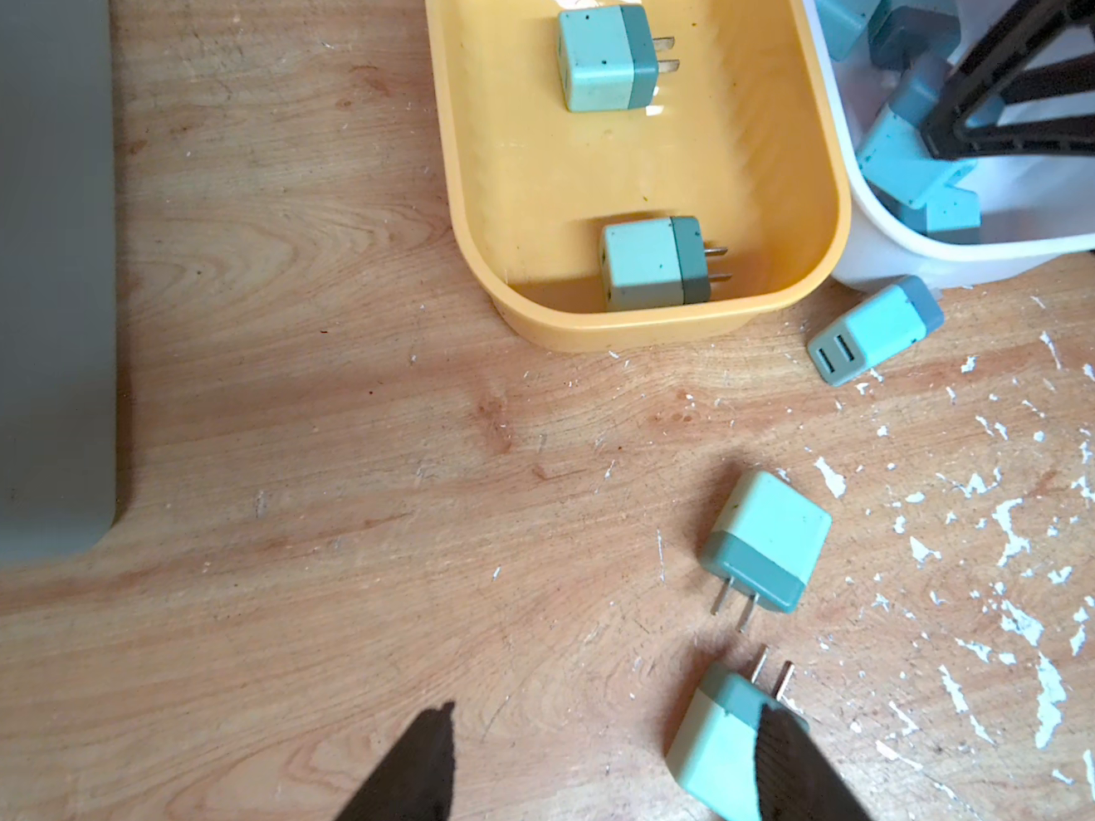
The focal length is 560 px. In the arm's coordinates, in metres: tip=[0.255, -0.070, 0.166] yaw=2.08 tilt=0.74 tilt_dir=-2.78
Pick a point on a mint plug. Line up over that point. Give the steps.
Mint plug: at (715, 756)
Where the gripper would land: (552, 639)
Gap right in the image ~ 0.062 m
Gap up in the image ~ -0.038 m
Image right, in the arm's axes = (cos(yaw), sin(yaw)) = (cos(2.08), sin(2.08)) = (-0.487, 0.873)
Image up, in the arm's axes = (-sin(yaw), cos(yaw)) = (-0.873, -0.487)
Move = gap right * image right + gap up * image up = 0.062 * (-0.487, 0.873) + (-0.038) * (-0.873, -0.487) = (0.003, 0.073) m
Target = tip + move = (0.255, -0.070) + (0.003, 0.073) = (0.258, 0.003) m
Length of the move = sqrt(0.003**2 + 0.073**2) = 0.073 m
Lined up before the move (within 0.02 m)? 0.073 >= 0.02, so no
